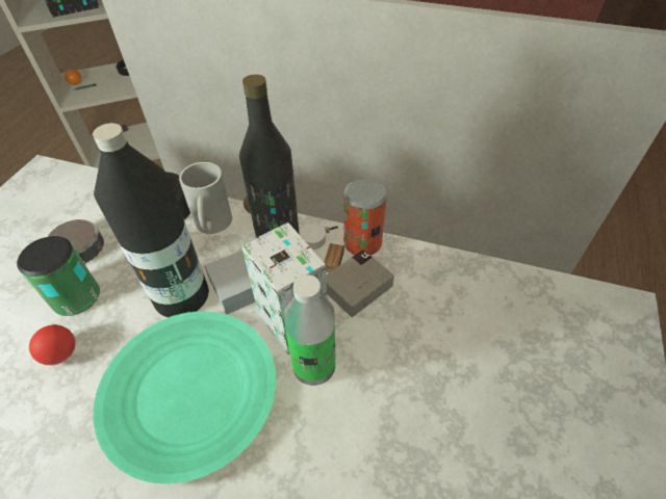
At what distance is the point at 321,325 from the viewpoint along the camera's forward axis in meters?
0.544

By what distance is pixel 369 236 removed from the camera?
0.752m

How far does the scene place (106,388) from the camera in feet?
2.072

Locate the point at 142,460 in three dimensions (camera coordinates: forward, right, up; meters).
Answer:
(0.574, -0.233, -0.257)

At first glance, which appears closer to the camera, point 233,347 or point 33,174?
point 233,347

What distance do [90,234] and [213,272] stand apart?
240 mm

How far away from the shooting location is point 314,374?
622mm

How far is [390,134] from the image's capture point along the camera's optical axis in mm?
1095

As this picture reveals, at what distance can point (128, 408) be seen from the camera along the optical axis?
0.623 meters

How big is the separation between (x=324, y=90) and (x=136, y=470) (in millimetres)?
829

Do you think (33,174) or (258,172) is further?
(33,174)

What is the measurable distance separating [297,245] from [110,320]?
0.337 meters

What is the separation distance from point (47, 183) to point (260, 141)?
54.5 cm

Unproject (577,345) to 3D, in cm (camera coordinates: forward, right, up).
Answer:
(68.2, 35.4, -14.0)

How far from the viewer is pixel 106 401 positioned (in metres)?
0.621

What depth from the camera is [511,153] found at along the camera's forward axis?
103.4cm

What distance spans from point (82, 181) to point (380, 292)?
63.4 cm

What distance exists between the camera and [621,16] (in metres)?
1.629

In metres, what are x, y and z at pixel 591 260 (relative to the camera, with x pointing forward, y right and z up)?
(1.742, 0.959, -0.041)

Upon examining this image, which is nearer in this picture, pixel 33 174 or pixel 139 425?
pixel 139 425

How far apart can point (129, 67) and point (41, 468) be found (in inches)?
37.95
